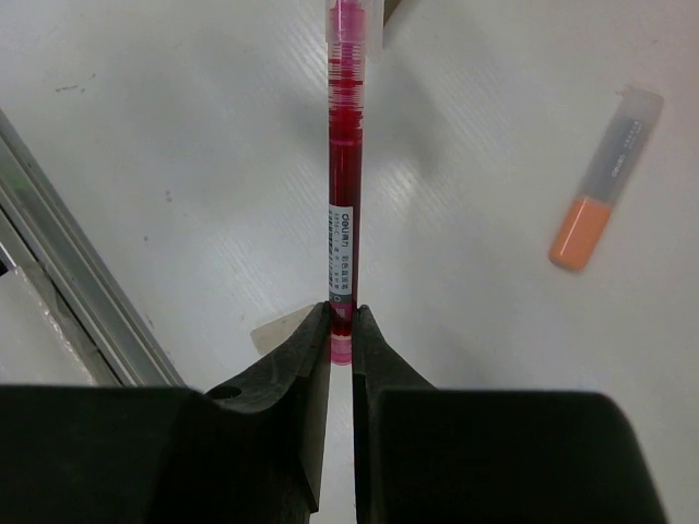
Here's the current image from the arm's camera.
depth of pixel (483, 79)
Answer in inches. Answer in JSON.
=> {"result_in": 11.4}
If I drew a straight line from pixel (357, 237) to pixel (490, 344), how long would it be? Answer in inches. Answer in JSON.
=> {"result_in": 8.1}
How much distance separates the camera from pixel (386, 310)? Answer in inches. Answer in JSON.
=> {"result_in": 12.4}
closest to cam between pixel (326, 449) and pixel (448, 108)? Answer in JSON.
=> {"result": "pixel (326, 449)"}
